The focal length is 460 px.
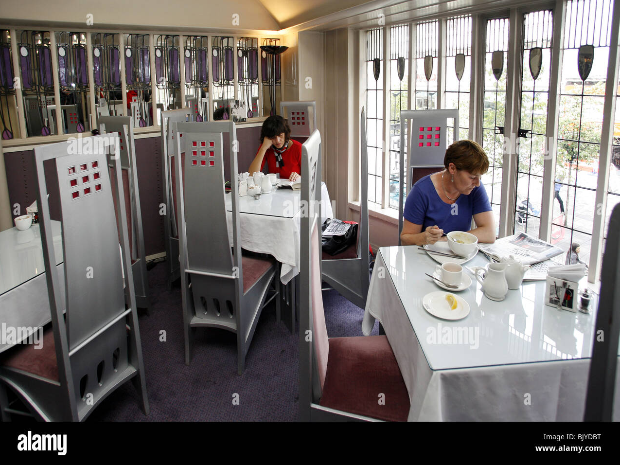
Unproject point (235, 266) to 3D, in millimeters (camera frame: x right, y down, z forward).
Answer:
(-426, 194, 2620)

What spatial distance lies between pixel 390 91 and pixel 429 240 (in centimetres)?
236

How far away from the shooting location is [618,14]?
235cm

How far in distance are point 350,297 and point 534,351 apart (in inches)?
72.3

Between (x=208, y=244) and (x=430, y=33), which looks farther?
(x=430, y=33)

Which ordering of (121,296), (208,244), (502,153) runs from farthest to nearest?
(502,153) → (208,244) → (121,296)

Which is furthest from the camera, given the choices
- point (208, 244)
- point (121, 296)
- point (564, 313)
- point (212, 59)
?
point (212, 59)

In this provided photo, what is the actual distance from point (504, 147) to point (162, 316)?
9.00 feet

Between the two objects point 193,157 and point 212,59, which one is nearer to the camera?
point 193,157

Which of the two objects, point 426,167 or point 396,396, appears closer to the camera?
point 396,396

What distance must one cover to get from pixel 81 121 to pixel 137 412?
273cm

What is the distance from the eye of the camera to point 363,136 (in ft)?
8.95

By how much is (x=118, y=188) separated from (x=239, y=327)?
106 centimetres

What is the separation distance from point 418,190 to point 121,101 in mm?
2975

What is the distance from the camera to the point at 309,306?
1.54 m

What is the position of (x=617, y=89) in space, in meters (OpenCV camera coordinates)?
(1.65, -0.77, 2.46)

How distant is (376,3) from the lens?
127 inches

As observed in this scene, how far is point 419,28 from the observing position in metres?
3.81

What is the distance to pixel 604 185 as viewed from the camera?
2.58 m

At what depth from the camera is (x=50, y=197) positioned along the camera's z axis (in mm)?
3811

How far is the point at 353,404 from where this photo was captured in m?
1.66

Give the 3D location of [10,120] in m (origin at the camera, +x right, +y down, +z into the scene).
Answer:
(-2.40, -0.90, 3.66)

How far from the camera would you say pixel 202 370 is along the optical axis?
2747mm
